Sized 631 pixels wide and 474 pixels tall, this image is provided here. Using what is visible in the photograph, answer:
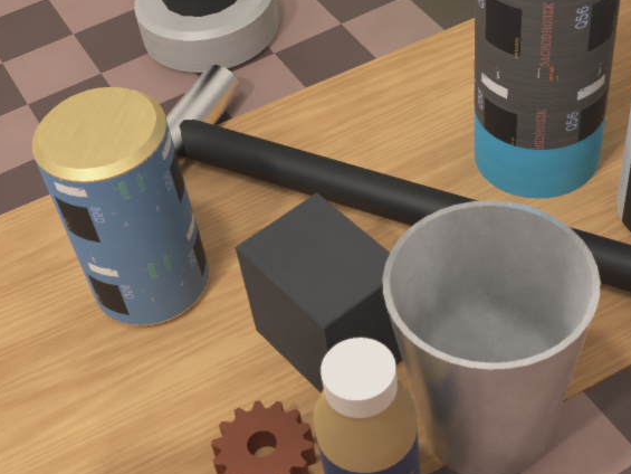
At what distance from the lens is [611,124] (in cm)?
65.9

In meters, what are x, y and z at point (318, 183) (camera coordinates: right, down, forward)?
(0.002, -0.031, 0.625)

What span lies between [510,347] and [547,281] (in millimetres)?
57

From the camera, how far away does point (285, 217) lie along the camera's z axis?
53.9 cm

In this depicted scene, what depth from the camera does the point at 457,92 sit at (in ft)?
2.28

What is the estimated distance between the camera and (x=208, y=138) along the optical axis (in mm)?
654

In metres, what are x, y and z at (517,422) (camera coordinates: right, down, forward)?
(0.087, 0.080, 0.458)

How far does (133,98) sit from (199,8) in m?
0.20

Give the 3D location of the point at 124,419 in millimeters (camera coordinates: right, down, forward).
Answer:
(-99, 94, 555)

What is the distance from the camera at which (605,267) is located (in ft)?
1.84

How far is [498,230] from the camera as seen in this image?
1.578 ft

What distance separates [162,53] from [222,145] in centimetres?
11.7

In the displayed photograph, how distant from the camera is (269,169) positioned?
25.09 inches

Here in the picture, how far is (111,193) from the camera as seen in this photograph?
51.2cm

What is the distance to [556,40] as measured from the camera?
0.54m

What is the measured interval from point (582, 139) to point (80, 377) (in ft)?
1.00
